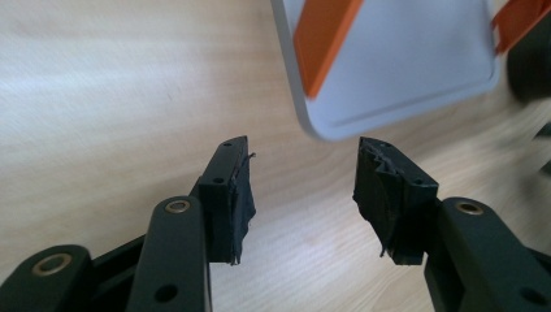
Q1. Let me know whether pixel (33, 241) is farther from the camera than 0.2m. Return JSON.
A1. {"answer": false}

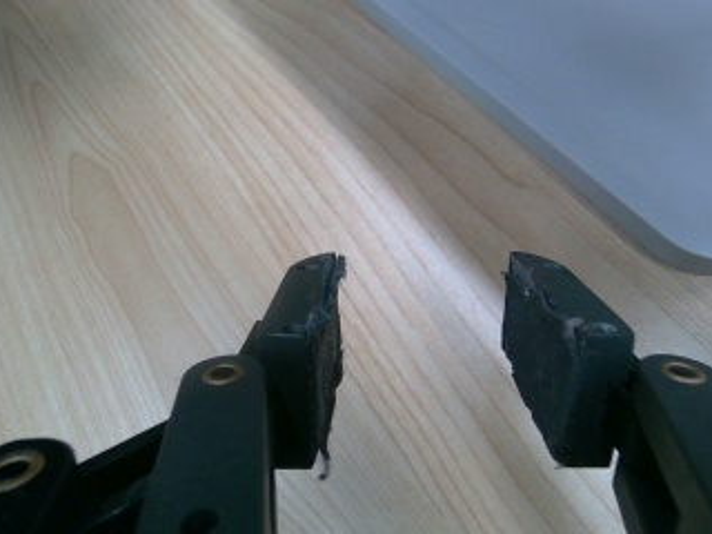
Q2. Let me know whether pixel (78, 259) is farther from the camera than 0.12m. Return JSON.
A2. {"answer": true}

